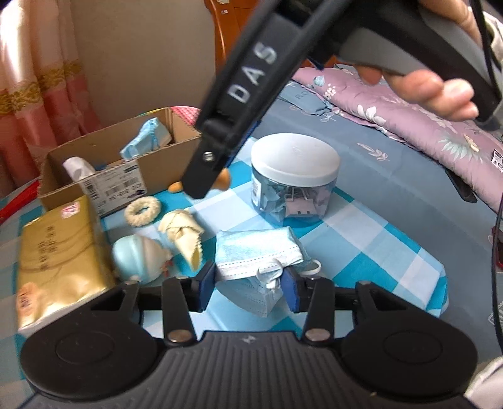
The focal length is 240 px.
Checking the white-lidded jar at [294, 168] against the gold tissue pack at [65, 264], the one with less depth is the gold tissue pack.
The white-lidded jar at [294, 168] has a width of 9.0 centimeters.
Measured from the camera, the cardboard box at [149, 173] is 27.2 centimeters away.
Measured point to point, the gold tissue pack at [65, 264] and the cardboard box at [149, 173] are 16.1 centimeters apart.
